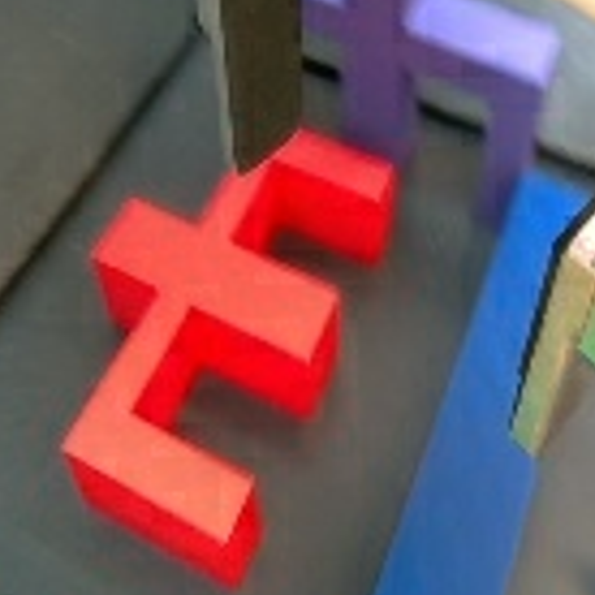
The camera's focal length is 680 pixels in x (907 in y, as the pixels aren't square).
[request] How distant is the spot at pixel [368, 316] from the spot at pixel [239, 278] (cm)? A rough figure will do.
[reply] 6
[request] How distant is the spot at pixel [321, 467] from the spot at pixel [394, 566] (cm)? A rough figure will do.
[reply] 7
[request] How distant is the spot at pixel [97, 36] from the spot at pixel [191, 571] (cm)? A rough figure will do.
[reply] 22
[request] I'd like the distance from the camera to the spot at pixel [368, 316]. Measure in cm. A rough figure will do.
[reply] 31
